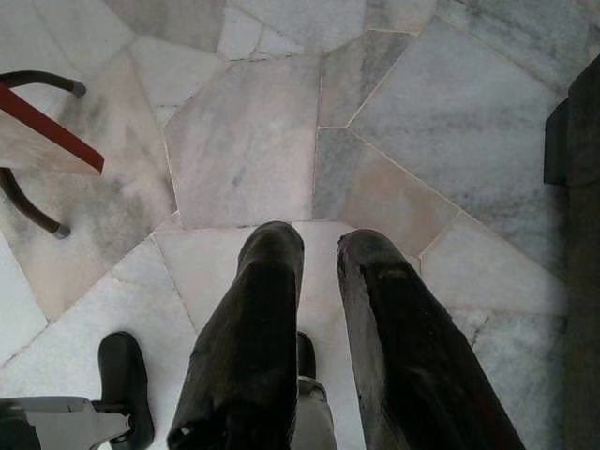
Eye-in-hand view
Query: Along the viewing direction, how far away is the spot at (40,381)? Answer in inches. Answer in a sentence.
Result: The distance between the lens and the spot at (40,381) is 25.0 in.
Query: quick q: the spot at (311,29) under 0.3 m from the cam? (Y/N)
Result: N.
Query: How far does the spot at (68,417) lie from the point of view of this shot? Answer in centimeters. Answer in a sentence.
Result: Relative to the camera, the spot at (68,417) sits at a depth of 41.5 cm.
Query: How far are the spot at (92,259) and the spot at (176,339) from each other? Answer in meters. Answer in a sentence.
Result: A straight line from the spot at (92,259) to the spot at (176,339) would be 0.209 m long.
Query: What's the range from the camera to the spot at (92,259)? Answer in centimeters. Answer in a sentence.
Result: Measured from the camera, the spot at (92,259) is 66.1 cm away.
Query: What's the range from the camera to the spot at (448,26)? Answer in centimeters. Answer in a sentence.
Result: Seen from the camera, the spot at (448,26) lies at a depth of 70.7 cm.
